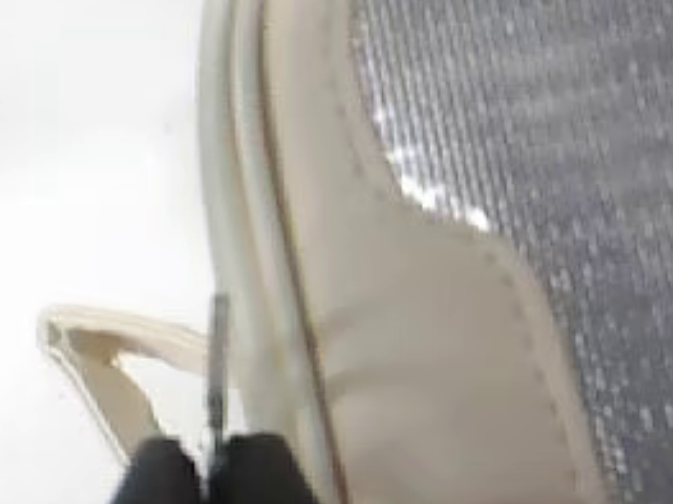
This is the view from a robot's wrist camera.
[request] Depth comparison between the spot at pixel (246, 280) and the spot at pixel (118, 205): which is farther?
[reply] The spot at pixel (118, 205)
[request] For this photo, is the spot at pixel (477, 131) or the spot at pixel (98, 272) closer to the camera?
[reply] The spot at pixel (477, 131)
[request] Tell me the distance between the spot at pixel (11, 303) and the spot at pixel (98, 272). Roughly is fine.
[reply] Approx. 2 cm
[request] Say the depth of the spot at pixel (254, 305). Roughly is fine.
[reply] Approx. 16 cm
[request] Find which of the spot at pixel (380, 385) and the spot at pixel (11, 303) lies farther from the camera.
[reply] The spot at pixel (11, 303)
